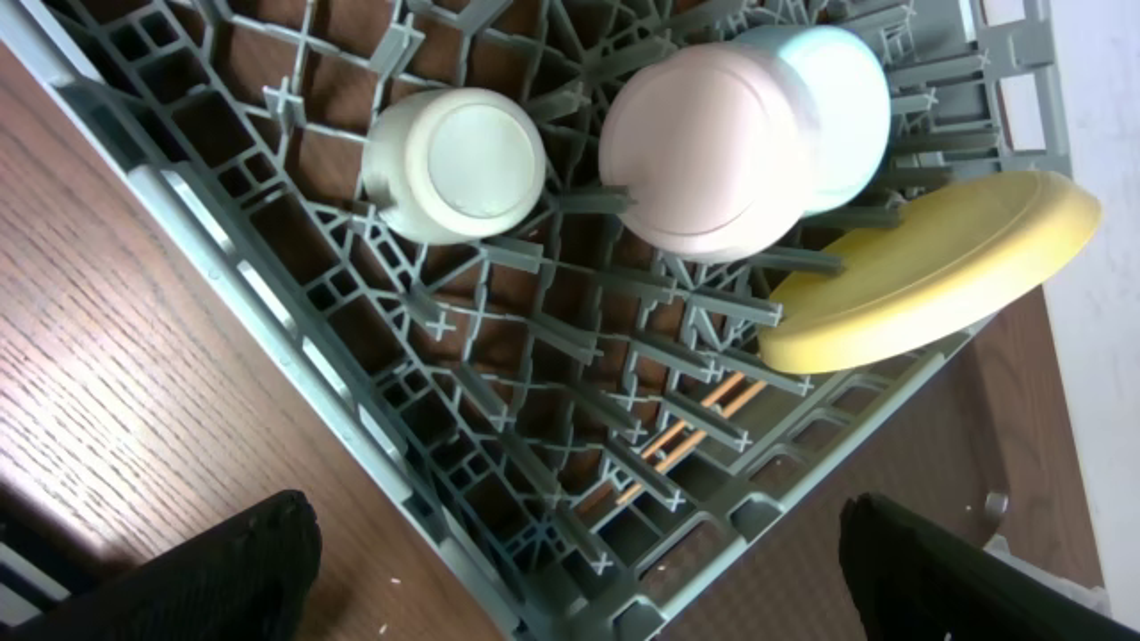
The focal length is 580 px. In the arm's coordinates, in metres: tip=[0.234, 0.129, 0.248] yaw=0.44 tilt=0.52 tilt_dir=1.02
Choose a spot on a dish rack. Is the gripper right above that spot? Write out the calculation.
Dish rack: at (268, 305)
Going straight down, the gripper lands at: (374, 307)
Gap right in the image ≈ -0.049 m
Gap up in the image ≈ 0.014 m
Image right, in the arm's axes = (cos(yaw), sin(yaw)) = (cos(0.44), sin(0.44)) = (0.905, 0.426)
Image up, in the arm's axes = (-sin(yaw), cos(yaw)) = (-0.426, 0.905)
Move = gap right × image right + gap up × image up = -0.049 × (0.905, 0.426) + 0.014 × (-0.426, 0.905) = (-0.050, -0.008) m
New position = tip + move = (0.234, 0.129) + (-0.050, -0.008) = (0.184, 0.121) m
Distance to move = √((-0.050)² + (-0.008)²) = 0.051 m
Lined up (within 0.02 m)? 0.051 ≥ 0.02, so no
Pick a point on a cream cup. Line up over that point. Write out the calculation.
Cream cup: at (453, 164)
Going straight down, the gripper lands at: (374, 307)
Gap right in the image ≈ 0.021 m
Gap up in the image ≈ 0.070 m
Image right, in the arm's axes = (cos(yaw), sin(yaw)) = (cos(0.44), sin(0.44)) = (0.905, 0.426)
Image up, in the arm's axes = (-sin(yaw), cos(yaw)) = (-0.426, 0.905)
Move = gap right × image right + gap up × image up = 0.021 × (0.905, 0.426) + 0.070 × (-0.426, 0.905) = (-0.011, 0.072) m
New position = tip + move = (0.234, 0.129) + (-0.011, 0.072) = (0.223, 0.201) m
Distance to move = √((-0.011)² + 0.072²) = 0.073 m
Lined up before moving (within 0.02 m)? 0.073 ≥ 0.02, so no
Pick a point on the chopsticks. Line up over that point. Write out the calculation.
Chopsticks: at (670, 435)
Going straight down, the gripper lands at: (374, 307)
Gap right in the image ≈ 0.196 m
Gap up in the image ≈ -0.102 m
Image right, in the arm's axes = (cos(yaw), sin(yaw)) = (cos(0.44), sin(0.44)) = (0.905, 0.426)
Image up, in the arm's axes = (-sin(yaw), cos(yaw)) = (-0.426, 0.905)
Move = gap right × image right + gap up × image up = 0.196 × (0.905, 0.426) + (-0.102) × (-0.426, 0.905) = (0.221, -0.009) m
New position = tip + move = (0.234, 0.129) + (0.221, -0.009) = (0.455, 0.120) m
Distance to move = √(0.221² + (-0.009)²) = 0.221 m
Lined up before moving (within 0.02 m)? 0.221 ≥ 0.02, so no
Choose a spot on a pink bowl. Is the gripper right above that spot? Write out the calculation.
Pink bowl: at (709, 146)
Going straight down, the gripper lands at: (374, 307)
Gap right in the image ≈ 0.148 m
Gap up in the image ≈ 0.085 m
Image right, in the arm's axes = (cos(yaw), sin(yaw)) = (cos(0.44), sin(0.44)) = (0.905, 0.426)
Image up, in the arm's axes = (-sin(yaw), cos(yaw)) = (-0.426, 0.905)
Move = gap right × image right + gap up × image up = 0.148 × (0.905, 0.426) + 0.085 × (-0.426, 0.905) = (0.098, 0.140) m
New position = tip + move = (0.234, 0.129) + (0.098, 0.140) = (0.332, 0.269) m
Distance to move = √(0.098² + 0.140²) = 0.171 m
Lined up (within 0.02 m)? 0.171 ≥ 0.02, so no
